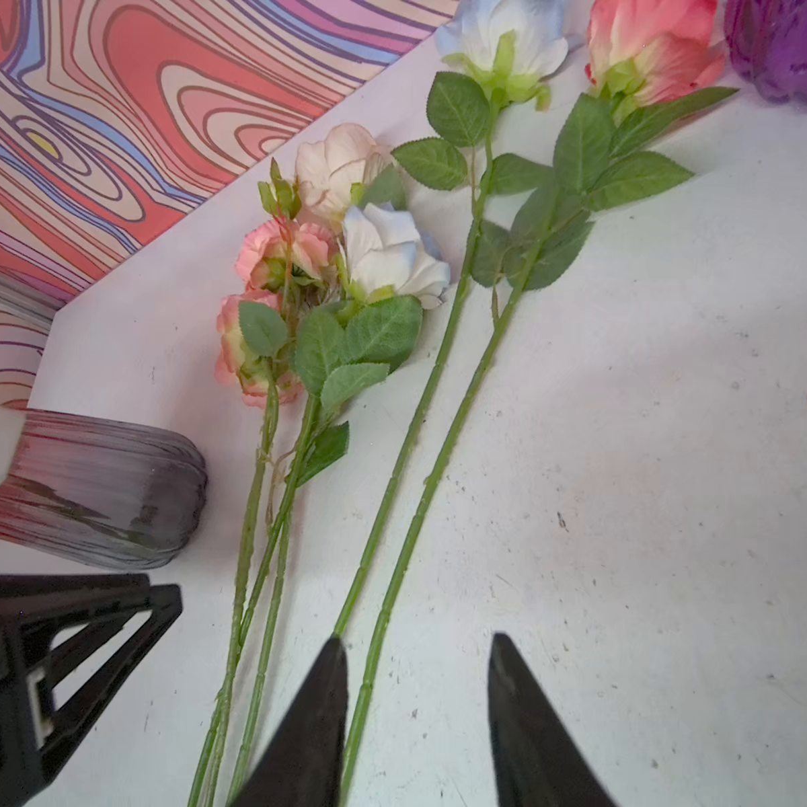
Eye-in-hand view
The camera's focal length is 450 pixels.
<question>What is the depth gap between the gripper fingertips and the green stem near x=477, y=203, along the approach direction only? Reply in plain English.</question>
<answer>The forward distance from the fingertips along the approach axis to the green stem near x=477, y=203 is 0.262 meters.</answer>
<question>How far do the fingertips need to slide left or right to match up with the tall cream-white rose near x=337, y=163? Reply in plain English.</question>
<answer>The lateral offset of the tall cream-white rose near x=337, y=163 from the gripper fingertips is 0.047 meters left.</answer>
<question>How far is the green stem near x=477, y=203 displaced sideways from the gripper fingers? Reply in plain English.</question>
<answer>The off-center distance of the green stem near x=477, y=203 from the gripper centerline is 0.050 meters right.</answer>
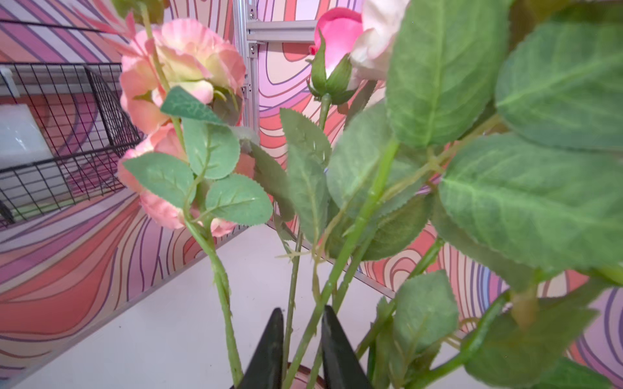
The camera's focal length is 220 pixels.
<question>What is the depth gap between the gripper fingertips and the tall cream-white rose, along the approach direction only? Reply in plain English.</question>
<answer>The forward distance from the fingertips along the approach axis to the tall cream-white rose is 0.085 meters.</answer>
<question>How far do the fingertips need to slide left or right to match up with the tall cream-white rose? Reply in plain English.</question>
<answer>The lateral offset of the tall cream-white rose from the gripper fingertips is 0.050 meters right.</answer>
<question>How far is the green stem near x=470, y=346 displaced sideways from the gripper fingers? Reply in plain English.</question>
<answer>The off-center distance of the green stem near x=470, y=346 from the gripper centerline is 0.075 meters right.</answer>
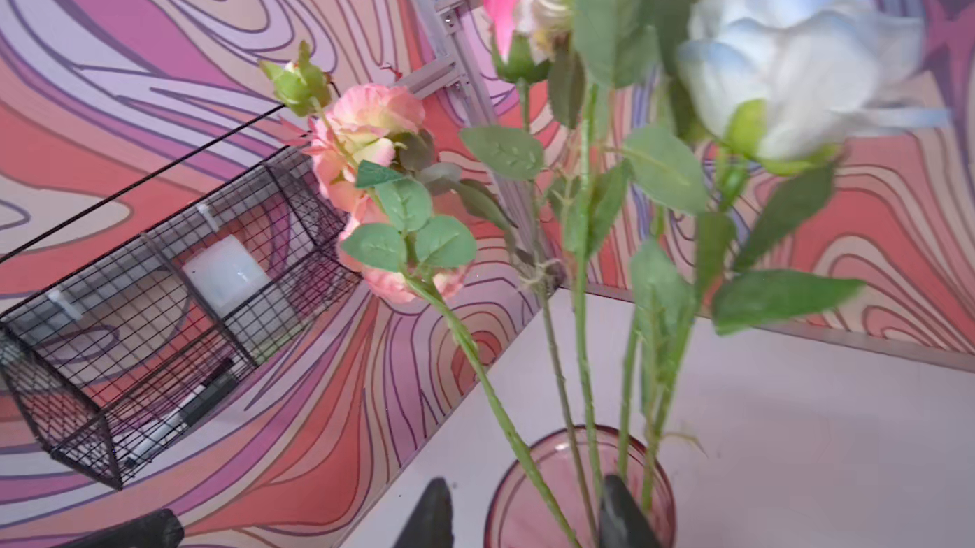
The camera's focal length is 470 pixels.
<question>What is the depth gap between the gripper fingertips and the green stem near x=419, y=284, along the approach direction only? Reply in plain English.</question>
<answer>The forward distance from the fingertips along the approach axis to the green stem near x=419, y=284 is 0.159 meters.</answer>
<question>How far do the fingertips need to slide left or right to match up with the green stem near x=419, y=284? Reply in plain English.</question>
<answer>The lateral offset of the green stem near x=419, y=284 from the gripper fingertips is 0.051 meters left.</answer>
